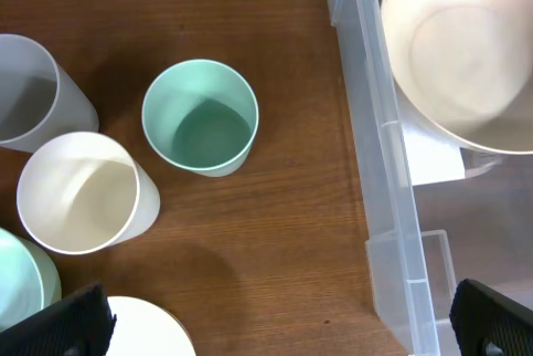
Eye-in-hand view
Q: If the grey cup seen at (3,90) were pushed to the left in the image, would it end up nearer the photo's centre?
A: no
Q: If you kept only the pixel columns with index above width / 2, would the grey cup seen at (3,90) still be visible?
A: no
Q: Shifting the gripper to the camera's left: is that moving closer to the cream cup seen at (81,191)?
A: yes
